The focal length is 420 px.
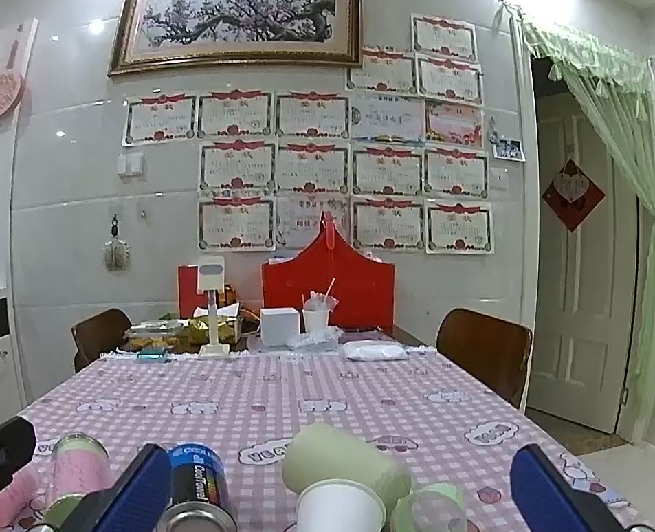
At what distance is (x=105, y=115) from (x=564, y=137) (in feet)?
7.78

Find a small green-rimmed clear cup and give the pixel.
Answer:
(431, 519)

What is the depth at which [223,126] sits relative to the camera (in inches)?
57.75

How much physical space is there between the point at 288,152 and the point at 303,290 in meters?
0.52

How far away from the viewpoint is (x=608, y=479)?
1.45 m

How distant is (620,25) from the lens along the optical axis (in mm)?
1634

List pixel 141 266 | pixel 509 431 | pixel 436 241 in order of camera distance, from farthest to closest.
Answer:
pixel 436 241 > pixel 141 266 > pixel 509 431

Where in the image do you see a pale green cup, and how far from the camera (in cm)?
(342, 460), 34.5 cm

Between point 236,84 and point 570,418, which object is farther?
point 570,418

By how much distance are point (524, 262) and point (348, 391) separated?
118.8cm

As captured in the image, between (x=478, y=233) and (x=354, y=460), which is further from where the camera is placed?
(x=478, y=233)

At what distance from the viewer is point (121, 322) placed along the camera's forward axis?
123.9 centimetres

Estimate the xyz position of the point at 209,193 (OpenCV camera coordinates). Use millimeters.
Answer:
(-417, -266, 1470)

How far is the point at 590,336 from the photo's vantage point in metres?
2.06

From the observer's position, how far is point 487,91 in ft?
5.12

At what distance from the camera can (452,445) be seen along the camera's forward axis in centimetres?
50.2

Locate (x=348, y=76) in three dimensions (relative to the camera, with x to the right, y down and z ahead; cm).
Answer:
(7.5, -72.5, 150.5)

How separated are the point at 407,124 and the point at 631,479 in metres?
1.85

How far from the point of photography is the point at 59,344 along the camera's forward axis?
1.42m
